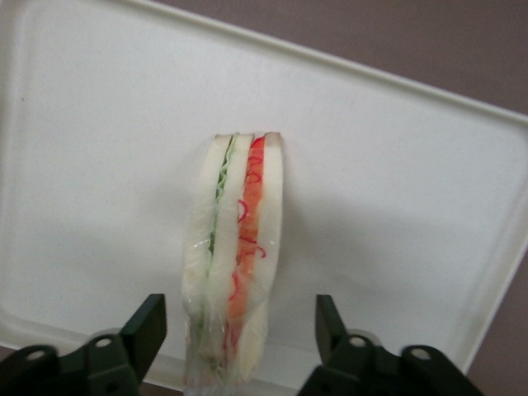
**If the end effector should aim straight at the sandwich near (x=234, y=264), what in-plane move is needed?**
About 4 millimeters to the left and 21 millimeters up.

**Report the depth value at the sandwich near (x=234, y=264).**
Its depth is about 162 millimeters.

